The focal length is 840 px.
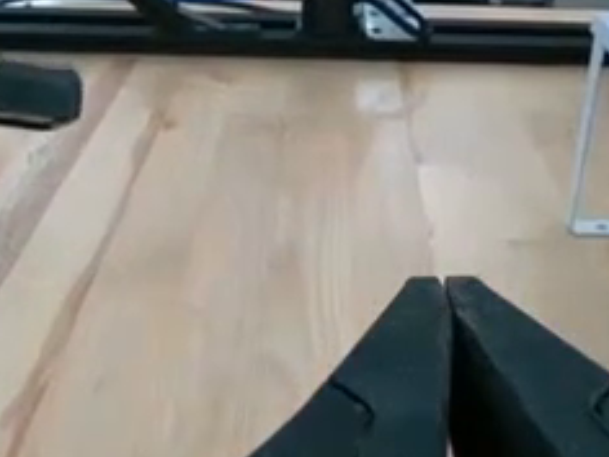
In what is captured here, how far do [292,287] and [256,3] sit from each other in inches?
19.53

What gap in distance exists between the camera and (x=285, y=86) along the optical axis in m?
0.710

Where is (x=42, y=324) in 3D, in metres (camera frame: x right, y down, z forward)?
(-0.130, 0.047, 0.432)

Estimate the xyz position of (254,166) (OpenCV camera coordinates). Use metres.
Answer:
(-0.034, -0.044, 0.581)

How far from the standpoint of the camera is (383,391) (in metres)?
0.073

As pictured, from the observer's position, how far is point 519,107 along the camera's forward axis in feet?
2.219

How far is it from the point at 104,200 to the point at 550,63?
1.452 ft

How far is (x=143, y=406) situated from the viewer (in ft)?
1.250

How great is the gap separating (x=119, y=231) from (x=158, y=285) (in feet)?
0.208

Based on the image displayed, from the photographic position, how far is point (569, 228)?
510 millimetres

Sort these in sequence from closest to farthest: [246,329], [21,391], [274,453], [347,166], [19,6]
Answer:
[274,453] < [21,391] < [246,329] < [347,166] < [19,6]

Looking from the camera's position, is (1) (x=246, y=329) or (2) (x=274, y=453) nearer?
(2) (x=274, y=453)

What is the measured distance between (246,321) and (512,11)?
0.590m

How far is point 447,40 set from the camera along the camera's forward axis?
764 millimetres

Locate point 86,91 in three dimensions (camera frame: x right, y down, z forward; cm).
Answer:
(-17.8, -11.4, 69.3)

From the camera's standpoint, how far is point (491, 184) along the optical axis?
1.839ft

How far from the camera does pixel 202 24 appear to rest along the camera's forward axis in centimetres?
76.5

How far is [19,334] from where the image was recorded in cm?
42.4

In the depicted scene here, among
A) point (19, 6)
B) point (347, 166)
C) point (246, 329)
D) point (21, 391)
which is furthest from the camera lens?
point (19, 6)

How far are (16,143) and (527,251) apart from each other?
14.47 inches

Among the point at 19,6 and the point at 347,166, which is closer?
the point at 347,166

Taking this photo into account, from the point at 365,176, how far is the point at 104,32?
336 mm
